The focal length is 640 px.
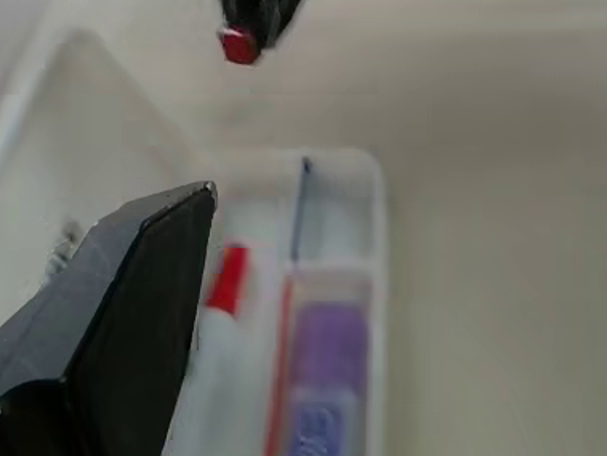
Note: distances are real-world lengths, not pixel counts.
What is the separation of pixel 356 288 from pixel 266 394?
0.175 feet

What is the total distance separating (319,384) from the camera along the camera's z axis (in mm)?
240

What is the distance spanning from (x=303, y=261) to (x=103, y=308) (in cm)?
20.4

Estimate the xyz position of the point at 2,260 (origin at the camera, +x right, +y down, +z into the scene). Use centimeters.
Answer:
(-8.8, 0.9, 19.8)

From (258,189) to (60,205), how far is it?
9.6 centimetres

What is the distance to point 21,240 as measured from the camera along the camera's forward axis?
205mm

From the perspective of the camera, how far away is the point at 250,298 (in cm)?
26.8

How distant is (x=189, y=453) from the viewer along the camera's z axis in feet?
0.778

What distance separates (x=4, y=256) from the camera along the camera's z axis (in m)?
0.198

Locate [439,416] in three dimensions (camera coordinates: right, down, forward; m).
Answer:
(0.049, 0.067, 0.228)

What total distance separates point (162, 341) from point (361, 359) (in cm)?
16.8

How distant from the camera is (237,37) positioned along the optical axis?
0.906ft

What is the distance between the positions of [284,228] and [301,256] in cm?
1.7

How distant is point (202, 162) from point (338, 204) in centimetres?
7.3

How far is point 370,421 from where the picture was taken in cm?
23.1

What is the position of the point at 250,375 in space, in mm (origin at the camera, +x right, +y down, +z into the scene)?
(-19, 55, 250)

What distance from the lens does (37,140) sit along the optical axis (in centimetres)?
21.3

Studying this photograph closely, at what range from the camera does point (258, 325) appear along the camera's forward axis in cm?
26.0
